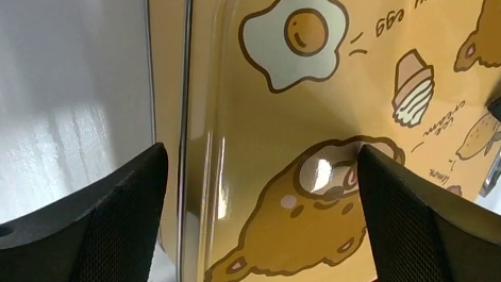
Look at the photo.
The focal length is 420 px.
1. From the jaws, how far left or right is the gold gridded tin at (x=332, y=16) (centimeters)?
The off-center distance of the gold gridded tin at (x=332, y=16) from the gripper centerline is 2.0 cm right.
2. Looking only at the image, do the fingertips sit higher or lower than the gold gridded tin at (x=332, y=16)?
The fingertips are lower in the image.
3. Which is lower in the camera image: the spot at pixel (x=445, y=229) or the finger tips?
In the camera image, the spot at pixel (x=445, y=229) appears lower than the finger tips.
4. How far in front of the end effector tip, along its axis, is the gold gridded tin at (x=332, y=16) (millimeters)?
The remaining forward travel before the fingers are even with the gold gridded tin at (x=332, y=16) is 6 mm.
